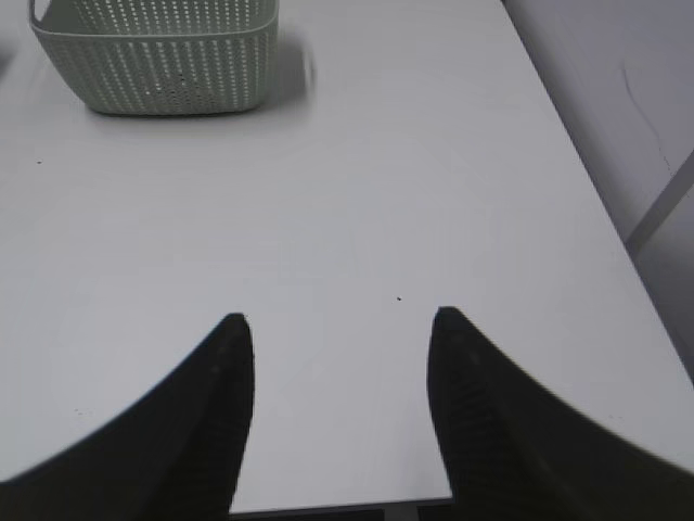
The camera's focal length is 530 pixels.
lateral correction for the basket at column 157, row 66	left
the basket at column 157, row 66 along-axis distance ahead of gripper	0.38 meters
